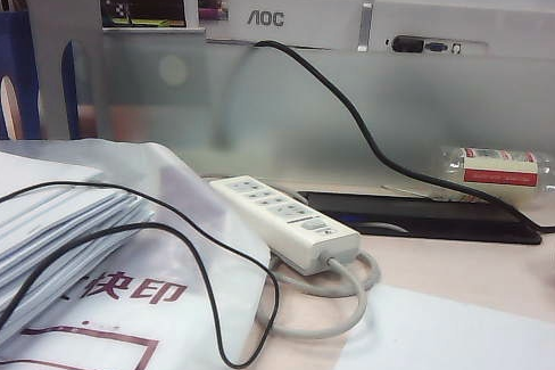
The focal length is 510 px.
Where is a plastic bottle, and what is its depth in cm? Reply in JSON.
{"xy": [511, 174], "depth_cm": 59.2}
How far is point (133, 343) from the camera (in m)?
0.330
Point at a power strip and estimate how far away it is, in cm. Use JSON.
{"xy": [306, 237], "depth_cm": 44.2}
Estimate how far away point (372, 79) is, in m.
0.618
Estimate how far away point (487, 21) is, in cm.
70.7
